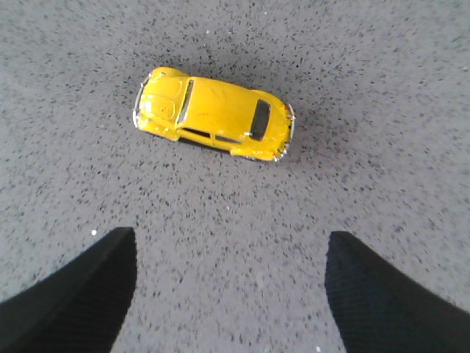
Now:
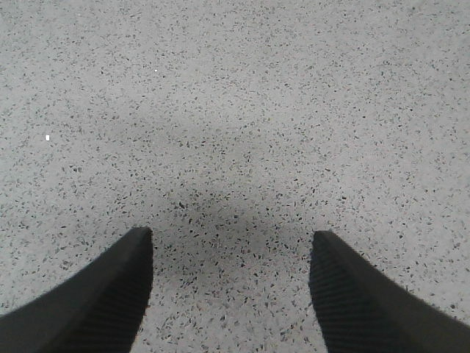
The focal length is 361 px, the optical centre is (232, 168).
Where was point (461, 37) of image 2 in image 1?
out of view
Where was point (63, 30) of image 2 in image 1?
[86, 155]
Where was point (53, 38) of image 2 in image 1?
[75, 168]
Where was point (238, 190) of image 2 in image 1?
out of view
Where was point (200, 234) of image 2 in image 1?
out of view
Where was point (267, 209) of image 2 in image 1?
out of view
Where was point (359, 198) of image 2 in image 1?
out of view
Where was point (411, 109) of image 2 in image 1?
out of view
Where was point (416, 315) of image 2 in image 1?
on the gripper
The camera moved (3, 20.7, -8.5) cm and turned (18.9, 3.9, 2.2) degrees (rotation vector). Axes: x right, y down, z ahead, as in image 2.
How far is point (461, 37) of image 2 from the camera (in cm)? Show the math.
Same point in image 1: out of view, so can't triangulate
Depth ~ 33.7 cm
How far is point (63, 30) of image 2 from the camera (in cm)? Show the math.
Same point in image 1: (86, 155)
Lens distortion: small
Corrected for the turn = (86, 155) rotated by (-18.9, -3.9, -2.2) degrees = (51, 286)
Disparity in y = 286 - 30 = 256 px
Pixels from centre = 286 - 168 = 118 px
Depth = (focal length * move down - pixels from centre * move ahead) / disparity = (361 * 20.7 - 118 * (-8.5)) / 256 = (7472.7 - (-1003)) / 256 = 8475.7 / 256 = 33.1 cm
